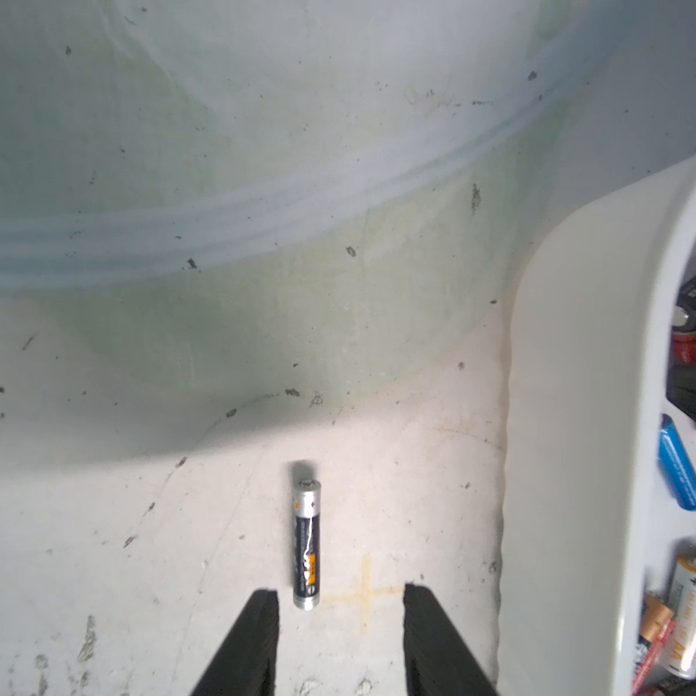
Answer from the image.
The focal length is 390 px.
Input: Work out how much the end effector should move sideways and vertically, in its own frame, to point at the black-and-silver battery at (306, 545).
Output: 1.2 cm to the left; 2.3 cm down
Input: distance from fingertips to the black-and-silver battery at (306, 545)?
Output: 4.1 cm
